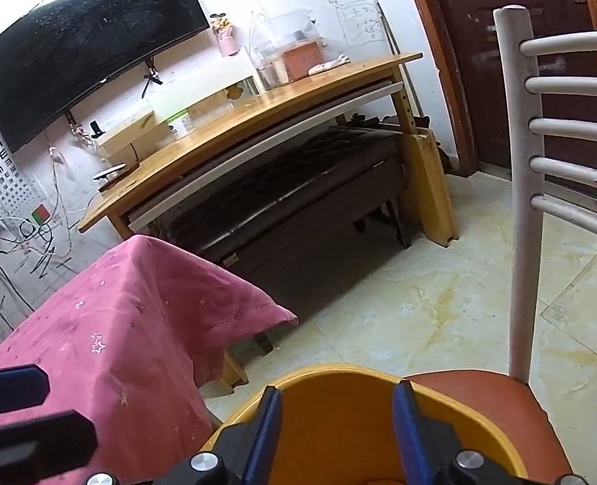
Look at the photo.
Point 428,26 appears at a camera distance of 139.1 cm.
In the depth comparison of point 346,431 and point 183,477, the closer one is point 183,477.
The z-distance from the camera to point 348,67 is 118.5 cm.
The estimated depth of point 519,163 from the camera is 26.9 cm.
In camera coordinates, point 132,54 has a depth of 120.5 cm.
